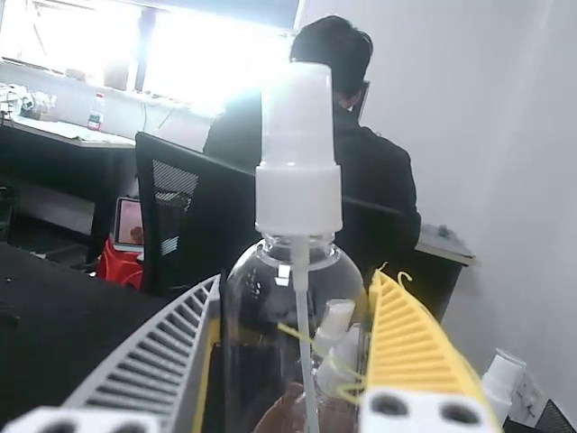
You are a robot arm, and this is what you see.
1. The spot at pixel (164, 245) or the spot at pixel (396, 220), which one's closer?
the spot at pixel (396, 220)
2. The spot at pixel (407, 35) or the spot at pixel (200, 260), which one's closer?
the spot at pixel (200, 260)
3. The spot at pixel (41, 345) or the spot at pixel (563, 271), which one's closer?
the spot at pixel (41, 345)
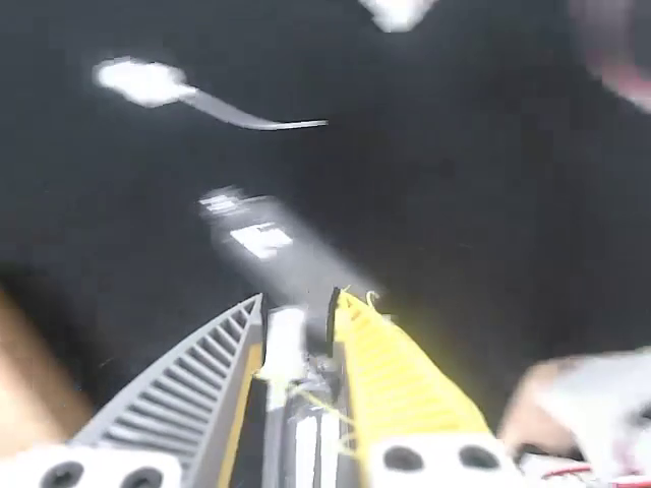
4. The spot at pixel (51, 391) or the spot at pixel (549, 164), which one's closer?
the spot at pixel (51, 391)
